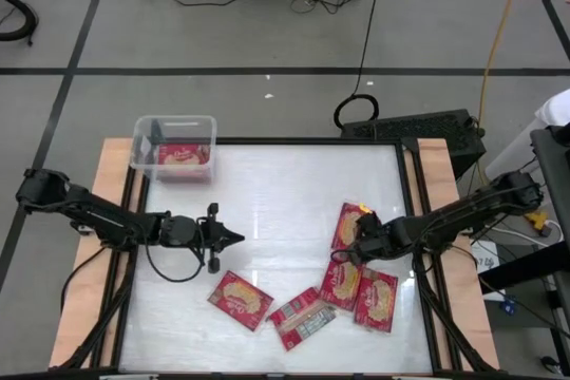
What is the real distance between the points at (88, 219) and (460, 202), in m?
0.85
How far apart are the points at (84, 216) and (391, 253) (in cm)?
73.5
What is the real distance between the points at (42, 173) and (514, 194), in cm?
98.3
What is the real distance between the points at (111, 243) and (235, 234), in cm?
33.7
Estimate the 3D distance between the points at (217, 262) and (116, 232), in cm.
28.8
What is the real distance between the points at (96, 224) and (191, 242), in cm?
24.4
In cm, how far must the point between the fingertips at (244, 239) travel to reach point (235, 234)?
3.0
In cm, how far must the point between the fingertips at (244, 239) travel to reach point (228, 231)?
5.3
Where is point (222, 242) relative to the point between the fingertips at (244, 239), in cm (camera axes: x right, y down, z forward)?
-5.4, 0.1, -5.0
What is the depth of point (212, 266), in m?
0.84
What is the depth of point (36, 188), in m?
0.69
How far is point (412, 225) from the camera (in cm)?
74.6
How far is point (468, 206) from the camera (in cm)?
69.4
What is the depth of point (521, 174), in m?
0.69
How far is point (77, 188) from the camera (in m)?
0.70
